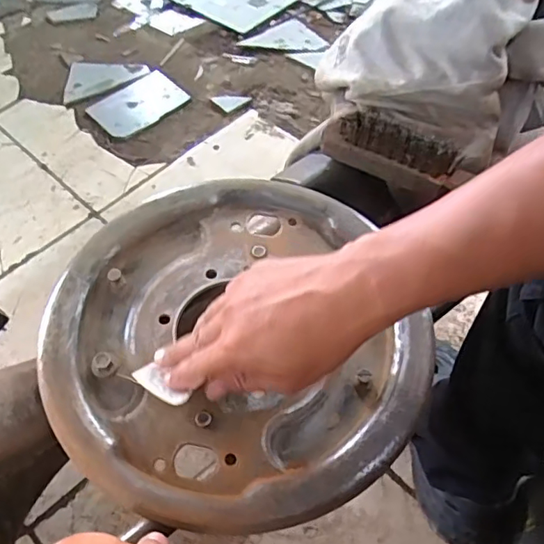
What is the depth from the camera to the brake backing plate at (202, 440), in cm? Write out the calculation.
Edge pixels: (36, 358), (434, 358)
Actual size across the line of sight: about 31.1 cm
Apparent size = 434 - 36 = 398 px
Focal length: about 530 px
Depth = focal length * actual size / apparent size = 530 * 31.1 / 398 = 41.4 cm
